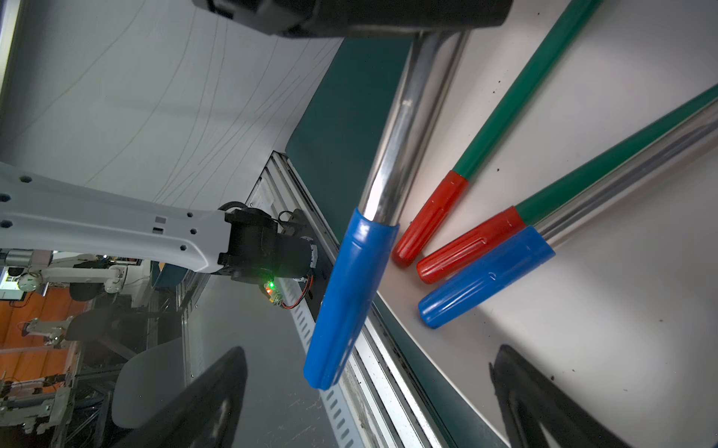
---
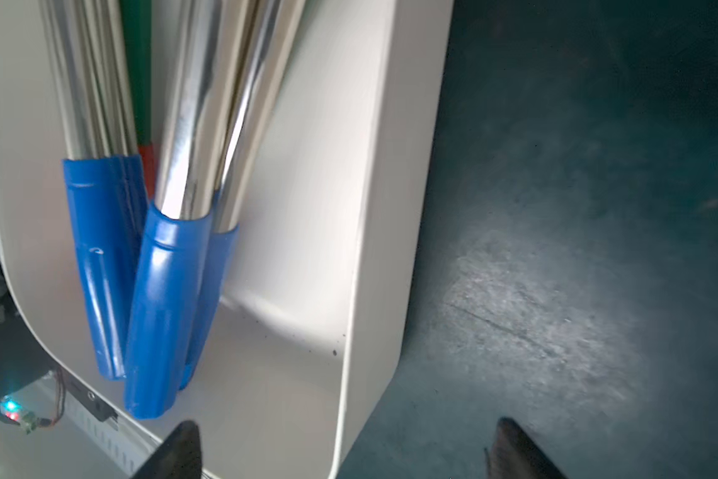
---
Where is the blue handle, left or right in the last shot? left
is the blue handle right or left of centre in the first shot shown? right
